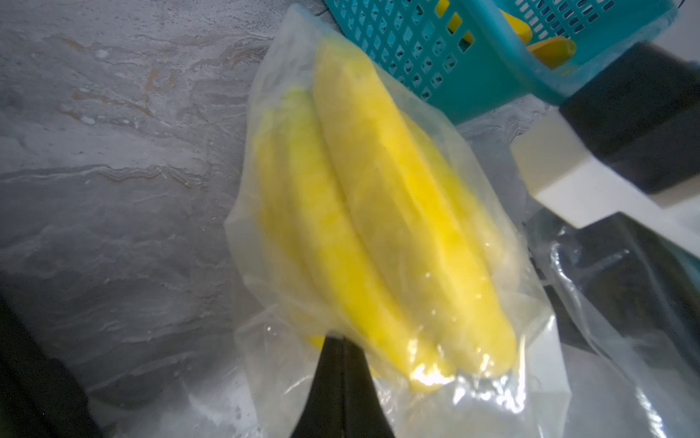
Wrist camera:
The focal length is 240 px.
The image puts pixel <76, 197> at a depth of 11.9 cm.
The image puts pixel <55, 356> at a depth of 10.2 cm.
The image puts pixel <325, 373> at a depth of 7.2 cm.
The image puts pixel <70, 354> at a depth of 10.4 cm.
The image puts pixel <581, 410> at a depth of 19.5 cm.
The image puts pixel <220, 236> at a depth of 13.6 cm.
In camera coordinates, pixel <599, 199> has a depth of 8.5 cm.
